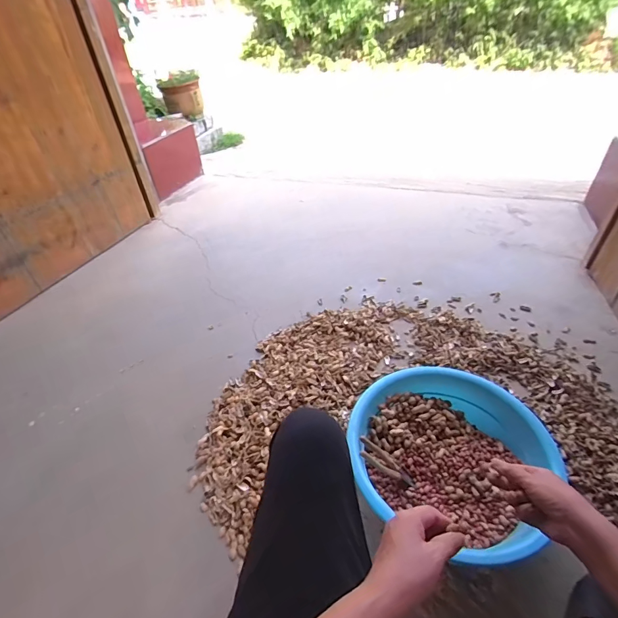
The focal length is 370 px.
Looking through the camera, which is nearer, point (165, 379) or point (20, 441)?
point (20, 441)

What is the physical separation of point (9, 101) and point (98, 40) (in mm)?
466

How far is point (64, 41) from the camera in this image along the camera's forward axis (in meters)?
1.423

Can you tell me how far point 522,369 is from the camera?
116.3 centimetres

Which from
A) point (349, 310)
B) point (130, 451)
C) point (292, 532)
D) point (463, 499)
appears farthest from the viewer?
point (349, 310)

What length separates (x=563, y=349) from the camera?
4.010ft

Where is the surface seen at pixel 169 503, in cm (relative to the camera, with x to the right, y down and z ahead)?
(-40.5, 56.7, 107.5)

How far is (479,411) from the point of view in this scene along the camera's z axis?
951 millimetres

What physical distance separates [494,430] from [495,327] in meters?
0.519

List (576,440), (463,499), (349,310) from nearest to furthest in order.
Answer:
(463,499) → (576,440) → (349,310)

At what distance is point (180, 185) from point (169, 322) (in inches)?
51.32

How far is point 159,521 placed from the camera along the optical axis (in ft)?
3.423

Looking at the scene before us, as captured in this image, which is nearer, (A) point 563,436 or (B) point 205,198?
(A) point 563,436

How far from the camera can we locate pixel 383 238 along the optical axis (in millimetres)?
1781

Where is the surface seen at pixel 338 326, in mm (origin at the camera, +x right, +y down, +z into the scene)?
(109, 64, 1352)

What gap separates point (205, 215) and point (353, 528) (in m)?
1.902

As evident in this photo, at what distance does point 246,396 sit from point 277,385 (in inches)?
3.79

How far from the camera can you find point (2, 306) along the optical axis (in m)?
1.428

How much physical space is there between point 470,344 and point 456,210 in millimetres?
965

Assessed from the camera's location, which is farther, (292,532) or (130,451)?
(130,451)

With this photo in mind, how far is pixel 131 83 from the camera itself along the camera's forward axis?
2.300 m

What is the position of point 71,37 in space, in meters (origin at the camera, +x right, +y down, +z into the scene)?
(-0.926, -1.059, 1.439)

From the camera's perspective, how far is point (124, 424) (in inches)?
46.07
